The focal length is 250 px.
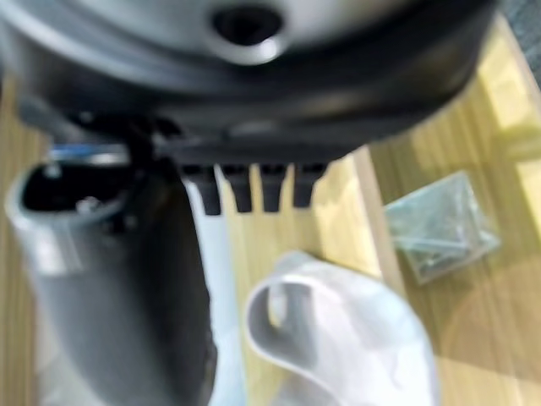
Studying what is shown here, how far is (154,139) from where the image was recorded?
6.3 cm

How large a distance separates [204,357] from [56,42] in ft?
0.32

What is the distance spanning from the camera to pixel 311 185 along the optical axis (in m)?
0.12

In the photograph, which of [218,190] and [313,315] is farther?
[313,315]

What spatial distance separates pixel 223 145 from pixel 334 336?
14.2 cm

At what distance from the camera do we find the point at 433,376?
0.12m

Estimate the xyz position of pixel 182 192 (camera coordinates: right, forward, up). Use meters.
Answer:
(-0.025, 0.073, 0.006)

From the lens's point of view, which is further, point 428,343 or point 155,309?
point 428,343

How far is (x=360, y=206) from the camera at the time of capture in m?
0.16

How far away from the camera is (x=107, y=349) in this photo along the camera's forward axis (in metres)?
0.07

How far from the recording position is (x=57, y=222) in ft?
0.16

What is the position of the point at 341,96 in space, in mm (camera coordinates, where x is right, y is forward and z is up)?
(14, 49, 22)

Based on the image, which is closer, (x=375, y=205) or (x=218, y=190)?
(x=218, y=190)

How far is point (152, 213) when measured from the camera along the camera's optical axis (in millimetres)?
61

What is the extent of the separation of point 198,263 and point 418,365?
4.52 inches

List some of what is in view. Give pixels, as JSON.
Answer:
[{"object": "pale slipper", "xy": [355, 339]}]

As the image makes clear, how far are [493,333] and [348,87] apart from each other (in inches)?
13.40

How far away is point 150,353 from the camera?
2.73 inches
